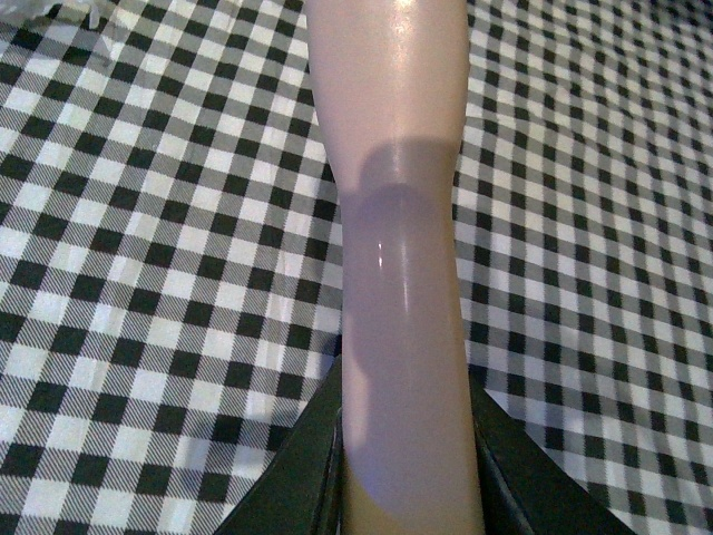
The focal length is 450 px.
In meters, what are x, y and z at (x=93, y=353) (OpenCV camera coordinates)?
(-0.093, 0.028, 0.155)

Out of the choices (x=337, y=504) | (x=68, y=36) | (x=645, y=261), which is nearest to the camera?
(x=337, y=504)

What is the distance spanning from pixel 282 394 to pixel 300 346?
0.020 metres

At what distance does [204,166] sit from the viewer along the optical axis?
191 mm

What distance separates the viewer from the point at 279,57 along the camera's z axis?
0.732ft

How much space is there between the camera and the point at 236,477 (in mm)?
155

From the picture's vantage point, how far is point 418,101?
0.307 feet

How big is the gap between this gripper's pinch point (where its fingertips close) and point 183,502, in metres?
0.098

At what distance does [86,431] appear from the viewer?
147 millimetres

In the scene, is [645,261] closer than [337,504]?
No

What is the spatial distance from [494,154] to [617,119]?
4.38 inches

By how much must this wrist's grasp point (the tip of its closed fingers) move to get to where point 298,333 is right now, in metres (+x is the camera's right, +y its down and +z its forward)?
(-0.031, 0.002, 0.077)

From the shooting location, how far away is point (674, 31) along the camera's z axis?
1.142ft

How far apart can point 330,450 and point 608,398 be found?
0.628ft

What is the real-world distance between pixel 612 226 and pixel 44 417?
0.282 meters

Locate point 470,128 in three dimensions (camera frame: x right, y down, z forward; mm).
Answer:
(63, -79, 244)

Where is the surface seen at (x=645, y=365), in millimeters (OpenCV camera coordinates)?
(149, 47, 226)

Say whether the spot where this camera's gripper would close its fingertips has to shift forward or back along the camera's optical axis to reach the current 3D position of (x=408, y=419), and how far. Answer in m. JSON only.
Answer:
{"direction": "back", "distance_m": 0.026}

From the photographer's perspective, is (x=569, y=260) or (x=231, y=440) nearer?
(x=231, y=440)

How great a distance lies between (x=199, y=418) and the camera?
0.157 meters

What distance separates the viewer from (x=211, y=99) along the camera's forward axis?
204 mm

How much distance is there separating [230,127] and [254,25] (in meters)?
0.066

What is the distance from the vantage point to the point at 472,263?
0.703 feet

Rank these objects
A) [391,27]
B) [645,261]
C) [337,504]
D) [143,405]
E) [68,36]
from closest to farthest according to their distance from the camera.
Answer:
[337,504] → [391,27] → [143,405] → [68,36] → [645,261]

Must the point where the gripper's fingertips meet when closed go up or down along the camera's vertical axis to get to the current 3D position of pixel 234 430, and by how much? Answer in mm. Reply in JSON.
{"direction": "down", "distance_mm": 34}

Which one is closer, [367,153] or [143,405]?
[367,153]
